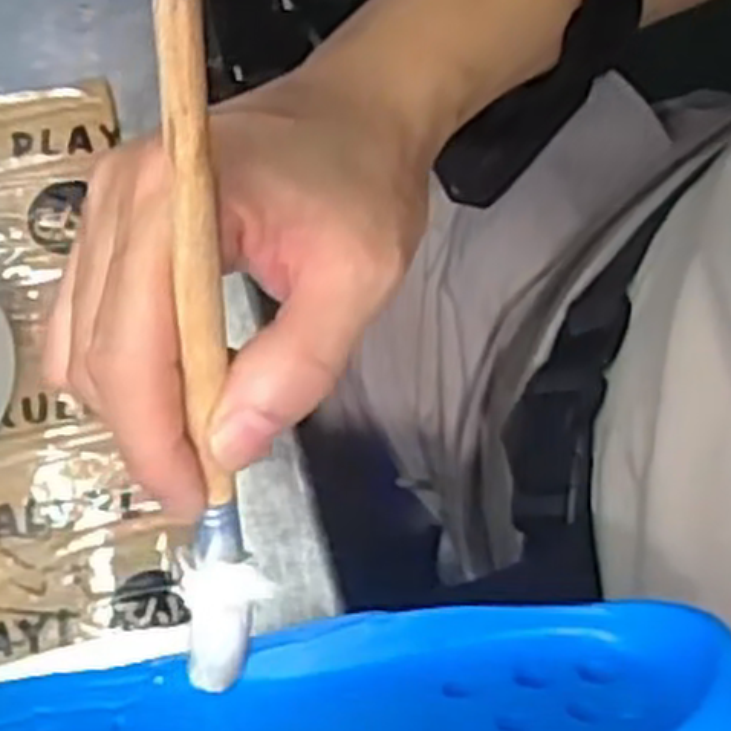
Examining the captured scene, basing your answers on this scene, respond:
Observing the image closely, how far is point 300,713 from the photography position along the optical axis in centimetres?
30.8

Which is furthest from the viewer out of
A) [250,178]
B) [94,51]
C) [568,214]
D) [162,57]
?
[568,214]

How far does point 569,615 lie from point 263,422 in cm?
11.0

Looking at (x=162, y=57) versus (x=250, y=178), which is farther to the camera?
(x=250, y=178)

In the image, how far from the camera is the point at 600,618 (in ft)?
1.073

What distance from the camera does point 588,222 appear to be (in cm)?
55.7

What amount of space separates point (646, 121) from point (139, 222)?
1.206ft

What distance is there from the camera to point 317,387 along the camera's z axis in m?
0.274

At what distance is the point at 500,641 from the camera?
324 mm

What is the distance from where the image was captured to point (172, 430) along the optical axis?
27.1 centimetres

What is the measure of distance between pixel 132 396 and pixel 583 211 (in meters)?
0.342

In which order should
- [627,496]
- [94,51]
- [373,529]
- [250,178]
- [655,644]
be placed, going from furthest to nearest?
[373,529] → [94,51] → [627,496] → [655,644] → [250,178]

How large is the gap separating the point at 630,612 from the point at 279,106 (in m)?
0.164

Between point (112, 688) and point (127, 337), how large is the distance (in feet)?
0.361

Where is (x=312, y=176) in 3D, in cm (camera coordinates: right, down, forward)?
(-1.3, -4.6, 27.9)

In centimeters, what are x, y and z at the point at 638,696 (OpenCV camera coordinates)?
(6.9, 8.4, 30.7)

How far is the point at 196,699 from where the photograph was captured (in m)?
0.315

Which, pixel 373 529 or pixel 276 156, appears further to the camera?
pixel 373 529

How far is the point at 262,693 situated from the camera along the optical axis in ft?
1.035

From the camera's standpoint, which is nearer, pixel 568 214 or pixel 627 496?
pixel 627 496

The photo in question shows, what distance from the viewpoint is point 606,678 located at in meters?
0.319

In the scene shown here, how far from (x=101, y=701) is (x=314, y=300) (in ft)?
0.413

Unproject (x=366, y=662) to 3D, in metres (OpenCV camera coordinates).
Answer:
(0.000, 0.080, 0.320)
